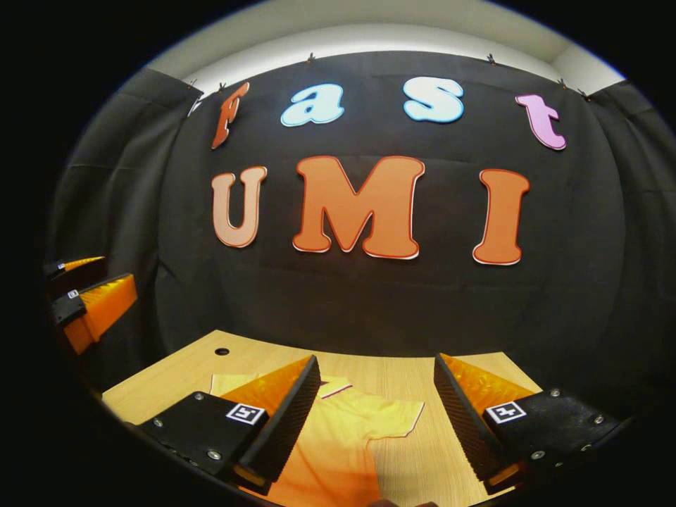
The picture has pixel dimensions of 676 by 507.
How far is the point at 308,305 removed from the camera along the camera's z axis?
26.62 inches

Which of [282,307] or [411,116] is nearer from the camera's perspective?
[411,116]

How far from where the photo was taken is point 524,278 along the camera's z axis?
0.49 meters

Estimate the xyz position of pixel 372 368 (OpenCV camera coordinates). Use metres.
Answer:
(0.085, 0.367, 0.557)

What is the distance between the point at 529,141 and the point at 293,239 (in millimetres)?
806

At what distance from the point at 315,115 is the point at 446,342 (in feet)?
2.96

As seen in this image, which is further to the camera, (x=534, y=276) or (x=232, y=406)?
(x=534, y=276)

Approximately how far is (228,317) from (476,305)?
33.85 inches

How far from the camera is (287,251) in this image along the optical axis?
0.67 m

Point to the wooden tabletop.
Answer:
(428, 383)

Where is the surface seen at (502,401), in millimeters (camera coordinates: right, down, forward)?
(68, 74, 58)

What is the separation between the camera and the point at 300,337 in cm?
70.4

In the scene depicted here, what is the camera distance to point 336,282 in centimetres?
63.6

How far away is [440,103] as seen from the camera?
479 mm

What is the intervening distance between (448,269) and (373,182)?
330 millimetres

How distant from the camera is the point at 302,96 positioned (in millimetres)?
598

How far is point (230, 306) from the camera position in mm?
764

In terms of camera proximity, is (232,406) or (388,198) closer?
(232,406)

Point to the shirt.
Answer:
(336, 440)
